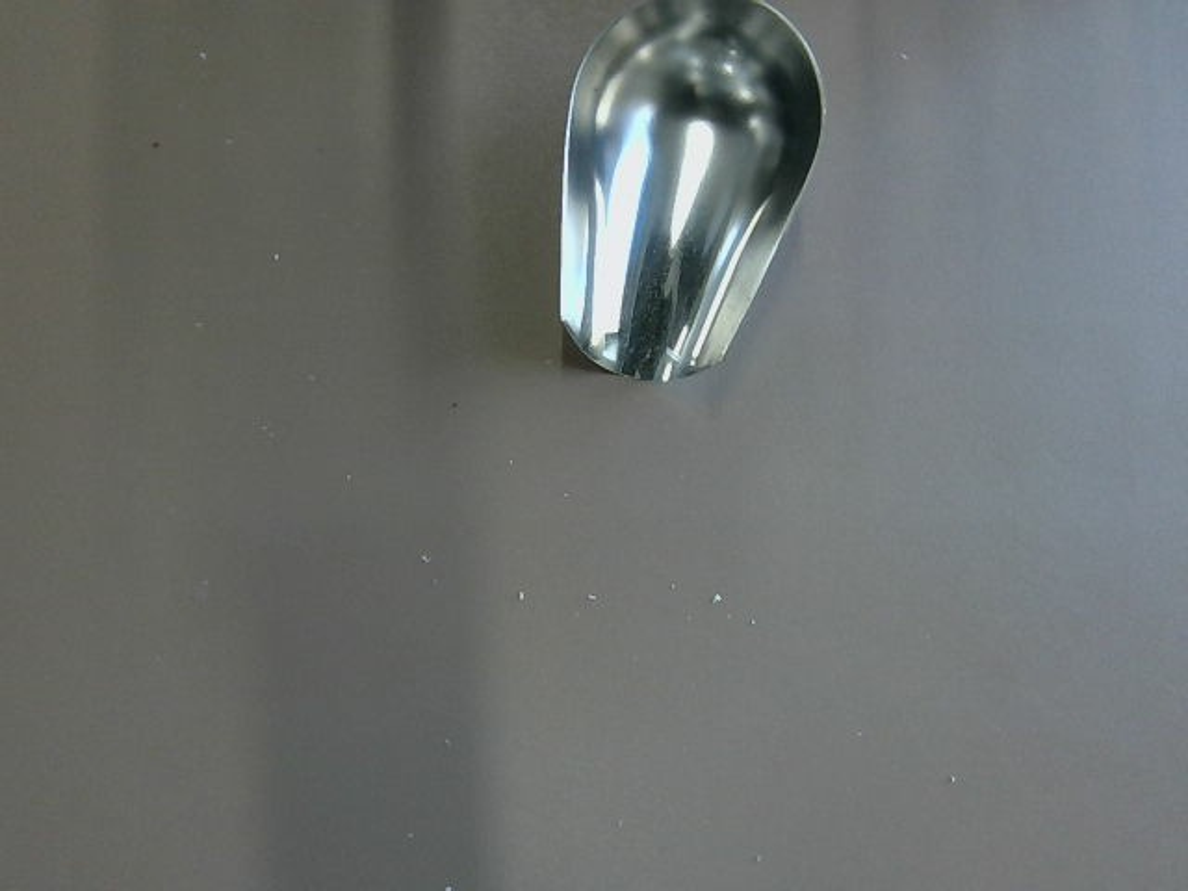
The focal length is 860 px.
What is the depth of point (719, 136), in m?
0.339
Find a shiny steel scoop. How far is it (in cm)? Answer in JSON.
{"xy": [695, 106], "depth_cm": 33.9}
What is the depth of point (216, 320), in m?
0.355
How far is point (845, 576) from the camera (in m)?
0.354
